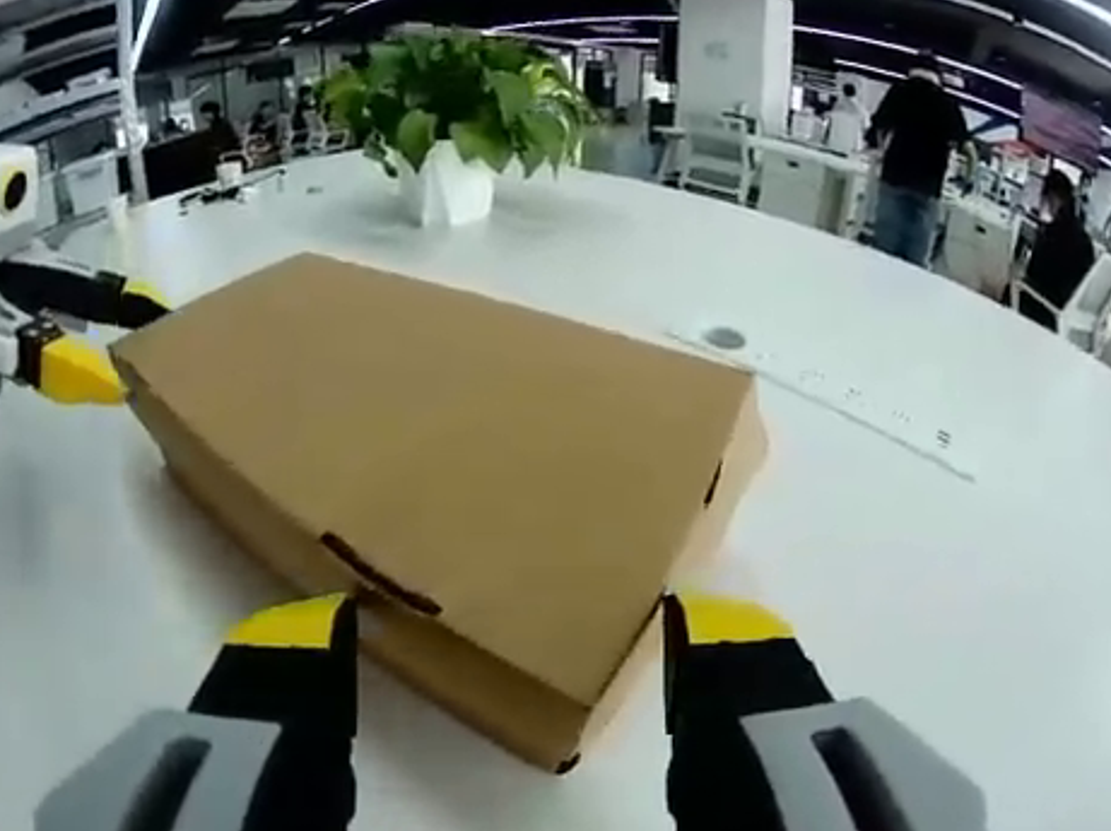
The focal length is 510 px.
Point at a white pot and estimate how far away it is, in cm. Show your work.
Pixel: (447, 193)
Edges: (401, 186), (493, 179)
Span in pixels = √((493 - 401)² + (186 - 179)²) = 92 px
True span ≈ 13.3 cm
Depth = focal length · true span / span in pixels = 510 · 13.3 / 92 = 73.7 cm
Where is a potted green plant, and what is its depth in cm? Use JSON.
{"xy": [447, 104], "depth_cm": 57.1}
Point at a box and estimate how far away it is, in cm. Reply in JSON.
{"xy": [507, 470], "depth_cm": 14.3}
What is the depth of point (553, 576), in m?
0.11
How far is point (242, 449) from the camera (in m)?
0.16
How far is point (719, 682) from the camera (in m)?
0.07
